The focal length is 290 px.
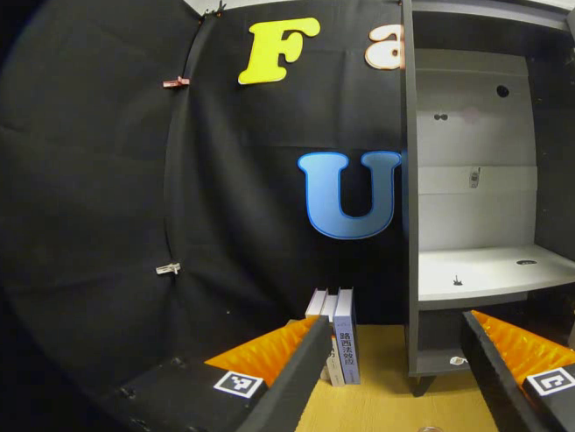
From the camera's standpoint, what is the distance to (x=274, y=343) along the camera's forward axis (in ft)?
0.42

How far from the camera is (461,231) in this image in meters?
0.60

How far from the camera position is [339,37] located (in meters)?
0.77

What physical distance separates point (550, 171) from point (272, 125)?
0.82 m

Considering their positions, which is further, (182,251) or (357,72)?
(182,251)

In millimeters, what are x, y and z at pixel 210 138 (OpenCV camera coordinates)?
(-275, -274, 894)

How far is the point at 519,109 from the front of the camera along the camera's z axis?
1.614ft

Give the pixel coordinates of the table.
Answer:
(368,427)

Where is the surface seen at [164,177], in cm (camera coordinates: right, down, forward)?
(-43.2, -12.8, 89.2)

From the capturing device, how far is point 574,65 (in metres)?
0.24

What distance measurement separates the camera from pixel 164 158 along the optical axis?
882mm

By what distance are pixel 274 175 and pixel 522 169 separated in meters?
0.73

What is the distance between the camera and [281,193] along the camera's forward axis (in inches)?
34.66

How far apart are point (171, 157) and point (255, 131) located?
30.9cm

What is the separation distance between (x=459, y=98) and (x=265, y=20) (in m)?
0.79

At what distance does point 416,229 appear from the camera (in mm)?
370

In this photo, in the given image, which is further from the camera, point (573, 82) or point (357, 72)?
point (357, 72)

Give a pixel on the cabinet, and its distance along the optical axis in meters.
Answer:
(487, 181), 0.557 meters
